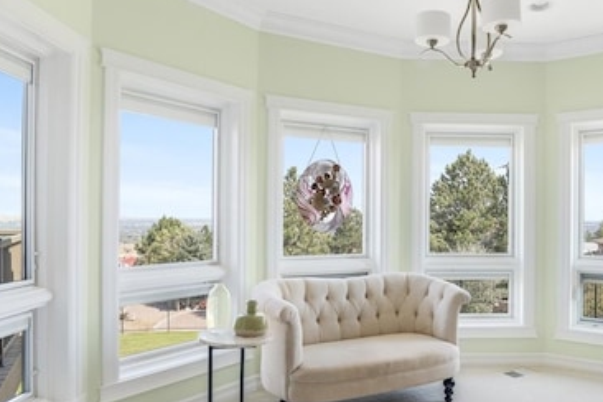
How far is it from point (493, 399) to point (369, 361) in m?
1.06

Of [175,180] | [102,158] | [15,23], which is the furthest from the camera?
[175,180]

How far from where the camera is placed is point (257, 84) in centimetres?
409

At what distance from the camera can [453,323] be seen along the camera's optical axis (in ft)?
12.3

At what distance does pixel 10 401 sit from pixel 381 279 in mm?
2481

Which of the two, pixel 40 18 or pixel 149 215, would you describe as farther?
pixel 149 215

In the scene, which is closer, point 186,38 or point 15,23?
point 15,23

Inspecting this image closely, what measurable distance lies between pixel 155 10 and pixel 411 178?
7.82ft

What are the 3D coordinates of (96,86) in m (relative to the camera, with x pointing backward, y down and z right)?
(-3.11, -0.63, -1.11)

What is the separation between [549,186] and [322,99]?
2140mm

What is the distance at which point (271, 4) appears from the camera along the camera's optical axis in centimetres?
390

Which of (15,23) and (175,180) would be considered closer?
(15,23)

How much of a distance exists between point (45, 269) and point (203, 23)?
6.05 ft

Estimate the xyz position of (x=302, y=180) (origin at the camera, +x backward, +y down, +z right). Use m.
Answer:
(-4.43, -0.17, 0.02)

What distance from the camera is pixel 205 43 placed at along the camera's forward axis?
369cm

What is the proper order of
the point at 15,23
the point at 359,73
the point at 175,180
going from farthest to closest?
the point at 359,73
the point at 175,180
the point at 15,23

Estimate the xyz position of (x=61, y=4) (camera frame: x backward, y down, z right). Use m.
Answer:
(-2.80, -0.97, -1.17)

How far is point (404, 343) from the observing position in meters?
3.67

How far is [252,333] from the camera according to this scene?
290cm

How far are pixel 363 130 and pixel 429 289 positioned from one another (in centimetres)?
149

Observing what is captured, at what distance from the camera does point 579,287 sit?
4.42m

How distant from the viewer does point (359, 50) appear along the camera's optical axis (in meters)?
4.44

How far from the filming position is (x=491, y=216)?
4.67 metres
